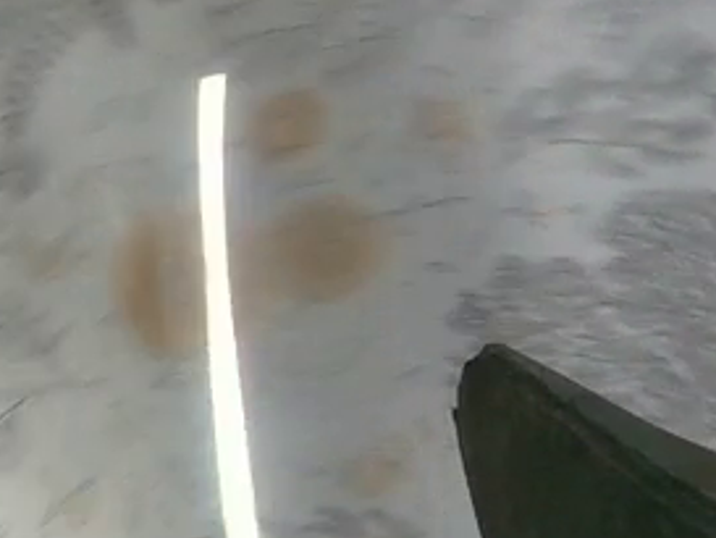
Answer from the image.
the point at 279,111 depth (from camera) - 34 centimeters
distance camera to the point at 208,520 - 34 centimeters
the point at 460,261 camera distance - 34 centimeters
the point at 87,436 observed depth - 34 centimeters
